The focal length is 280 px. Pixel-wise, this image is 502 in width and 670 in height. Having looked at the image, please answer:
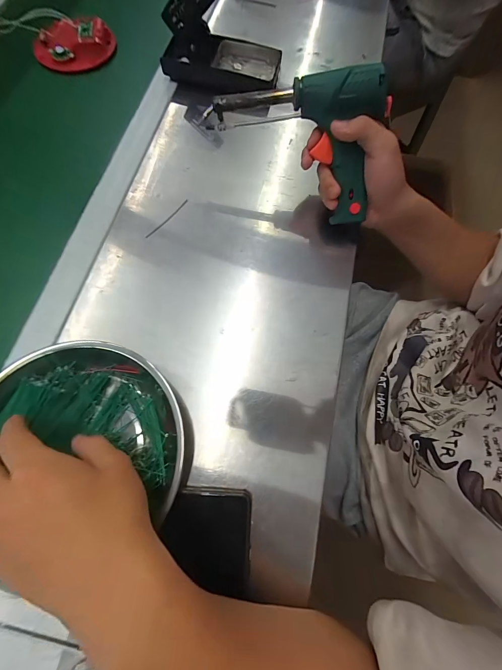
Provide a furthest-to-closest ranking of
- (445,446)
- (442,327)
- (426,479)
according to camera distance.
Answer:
(442,327) → (426,479) → (445,446)

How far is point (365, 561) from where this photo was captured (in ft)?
1.393

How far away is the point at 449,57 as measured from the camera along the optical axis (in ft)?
2.531

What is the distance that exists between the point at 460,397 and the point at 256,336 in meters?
0.231

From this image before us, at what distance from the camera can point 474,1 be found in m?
0.700

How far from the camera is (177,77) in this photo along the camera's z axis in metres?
0.431

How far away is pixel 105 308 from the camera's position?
0.315 m

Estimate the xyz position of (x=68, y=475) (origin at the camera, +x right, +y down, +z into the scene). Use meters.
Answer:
(-0.117, 0.090, 0.181)

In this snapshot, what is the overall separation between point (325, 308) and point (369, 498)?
238 mm

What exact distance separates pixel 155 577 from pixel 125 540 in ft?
0.089

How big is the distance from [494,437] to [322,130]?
33.1 cm

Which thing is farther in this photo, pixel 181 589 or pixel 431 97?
pixel 431 97

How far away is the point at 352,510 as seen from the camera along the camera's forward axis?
0.365 metres

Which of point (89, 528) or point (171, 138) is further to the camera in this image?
point (171, 138)

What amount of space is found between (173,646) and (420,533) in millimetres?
260

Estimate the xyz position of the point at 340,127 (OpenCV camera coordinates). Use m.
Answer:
(0.090, -0.207, 0.283)

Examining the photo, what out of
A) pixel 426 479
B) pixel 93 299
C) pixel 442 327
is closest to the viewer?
pixel 426 479

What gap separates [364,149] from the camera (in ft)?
0.963

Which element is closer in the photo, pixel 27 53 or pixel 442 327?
pixel 442 327

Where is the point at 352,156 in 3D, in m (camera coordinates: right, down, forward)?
(0.107, -0.189, 0.300)

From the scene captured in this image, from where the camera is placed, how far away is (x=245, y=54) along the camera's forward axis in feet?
1.443

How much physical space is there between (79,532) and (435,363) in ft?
1.263

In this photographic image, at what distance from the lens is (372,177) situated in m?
0.304
